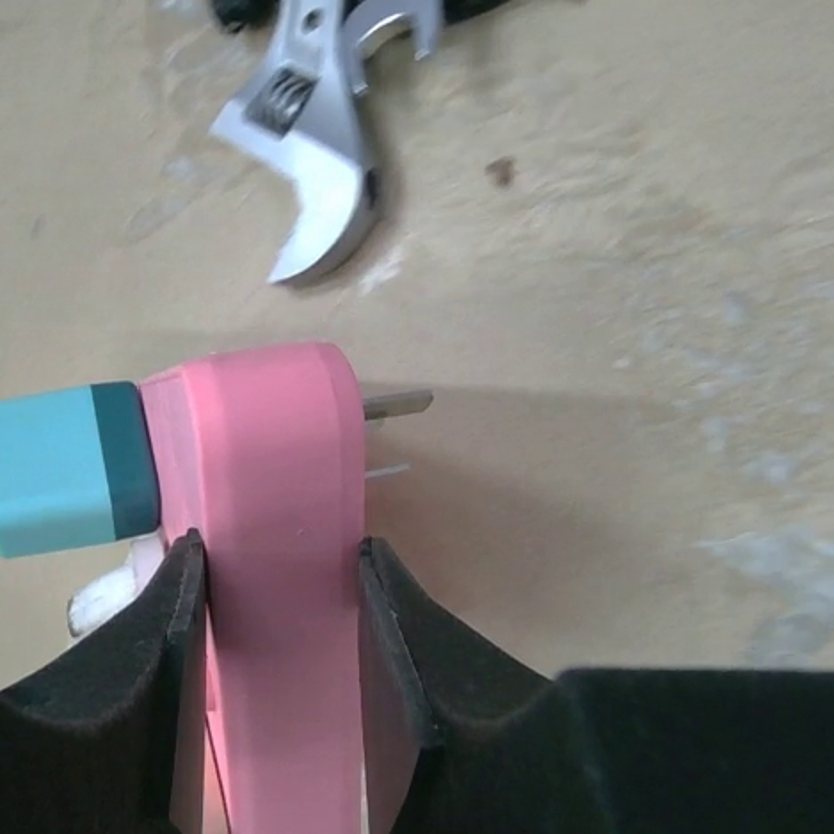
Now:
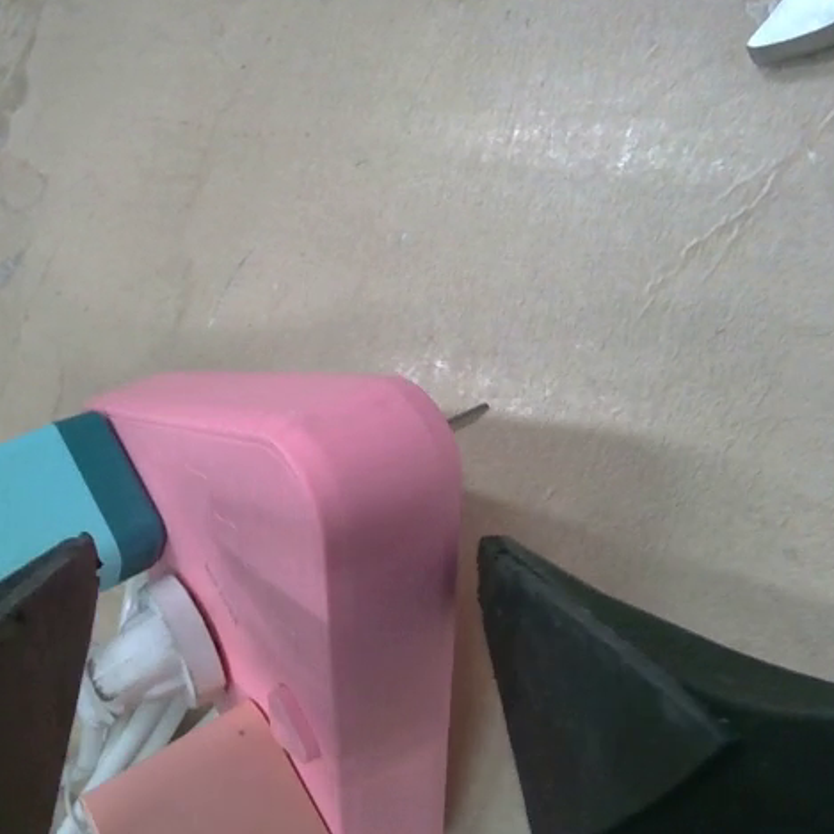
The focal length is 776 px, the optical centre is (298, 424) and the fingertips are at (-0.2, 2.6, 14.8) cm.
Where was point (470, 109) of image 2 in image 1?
[133, 320]
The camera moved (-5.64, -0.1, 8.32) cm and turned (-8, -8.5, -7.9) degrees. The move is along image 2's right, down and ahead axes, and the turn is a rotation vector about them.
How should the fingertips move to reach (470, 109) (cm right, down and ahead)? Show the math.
In image 1: (133, 320)
Lens distortion: small
With the camera's turn undone = (133, 320) rotated by (8, 8.5, 7.9) degrees = (271, 196)
Shift in x = 271 − 470 = -199 px
Pixels from centre = 271 − 298 = -27 px
Depth = (focal length × move right − pixels from centre × move ahead) / shift = (776 × (-5.64) − (-27) × 8.32) / (-199) = (-4376.64 − (-224.64)) / (-199) = -4152 / (-199) = 20.9 cm
Right of the camera = (x − centre x) × depth / focal length = (470 − 298) × 20.9 / 776 = 4.6 cm
Down from the camera = (y − centre y) × depth / focal length = (109 − 424) × 20.9 / 776 = -8.5 cm
Offset = (right, down, depth) − fingertips = (4.6, -8.5, 20.9) − (-0.2, 2.6, 14.8) = (4.8, -11.1, 6.1) cm
Between the fingers? no
